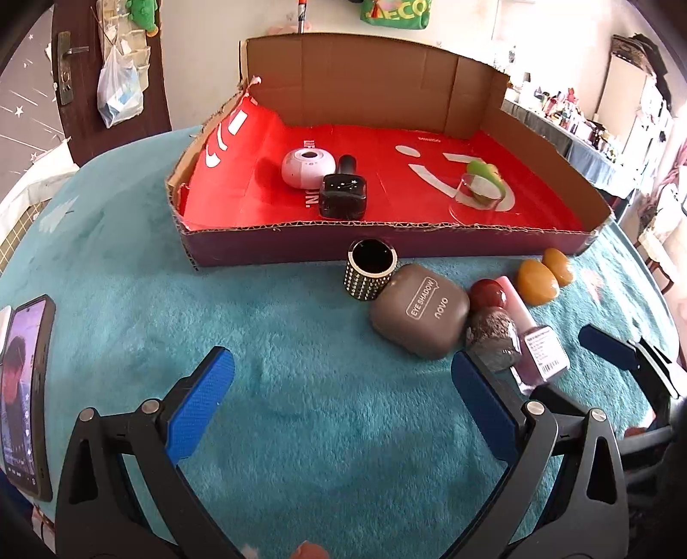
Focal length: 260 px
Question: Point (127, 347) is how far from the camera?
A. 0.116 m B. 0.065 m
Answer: A. 0.116 m

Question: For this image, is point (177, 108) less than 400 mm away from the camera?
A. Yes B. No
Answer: B. No

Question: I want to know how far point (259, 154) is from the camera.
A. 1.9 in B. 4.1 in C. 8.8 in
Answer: C. 8.8 in

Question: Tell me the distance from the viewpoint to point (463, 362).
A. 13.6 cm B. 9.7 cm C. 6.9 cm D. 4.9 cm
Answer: B. 9.7 cm

